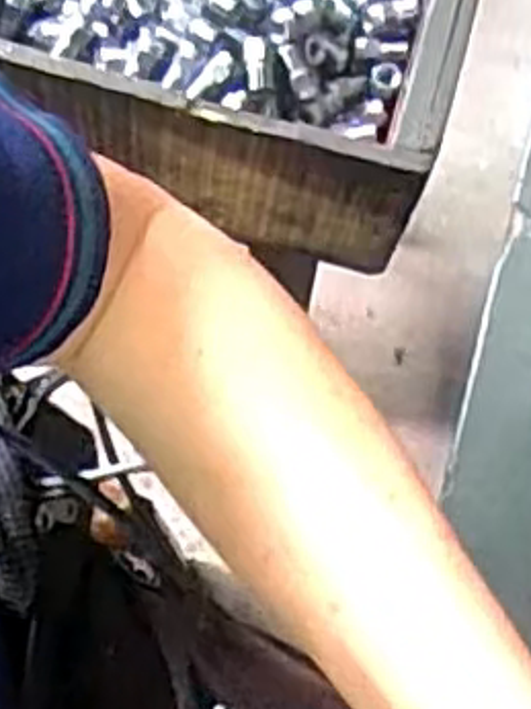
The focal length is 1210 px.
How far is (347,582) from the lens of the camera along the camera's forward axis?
31.6 cm

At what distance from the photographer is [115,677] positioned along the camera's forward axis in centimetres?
54.6

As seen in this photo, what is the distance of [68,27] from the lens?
64.4 centimetres

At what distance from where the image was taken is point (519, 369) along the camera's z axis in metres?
0.483

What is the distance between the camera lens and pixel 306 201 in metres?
0.624

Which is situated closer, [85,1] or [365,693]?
[365,693]

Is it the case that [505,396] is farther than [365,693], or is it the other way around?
[505,396]

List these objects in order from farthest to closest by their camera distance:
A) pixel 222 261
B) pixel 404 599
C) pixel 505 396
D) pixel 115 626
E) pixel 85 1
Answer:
pixel 85 1 → pixel 115 626 → pixel 505 396 → pixel 222 261 → pixel 404 599

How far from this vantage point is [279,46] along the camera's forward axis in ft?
1.999

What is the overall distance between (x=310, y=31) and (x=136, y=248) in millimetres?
318

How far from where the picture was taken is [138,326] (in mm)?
335

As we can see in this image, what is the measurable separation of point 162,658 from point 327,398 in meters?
0.270

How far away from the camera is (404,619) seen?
311mm

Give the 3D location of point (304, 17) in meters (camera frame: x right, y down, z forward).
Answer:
(0.020, -0.175, 0.622)

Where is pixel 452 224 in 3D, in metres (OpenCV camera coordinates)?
(0.173, -0.121, 1.122)

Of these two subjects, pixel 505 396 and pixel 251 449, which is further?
pixel 505 396

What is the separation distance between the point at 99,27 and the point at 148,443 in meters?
0.353

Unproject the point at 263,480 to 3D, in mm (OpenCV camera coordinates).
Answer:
(-1, 33, 325)

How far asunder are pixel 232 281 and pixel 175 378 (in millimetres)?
37

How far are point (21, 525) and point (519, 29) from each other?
2.982ft

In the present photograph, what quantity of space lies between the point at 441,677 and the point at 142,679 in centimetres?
27.6

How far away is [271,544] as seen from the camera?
32.7 centimetres

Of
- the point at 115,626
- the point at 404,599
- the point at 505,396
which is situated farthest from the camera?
the point at 115,626
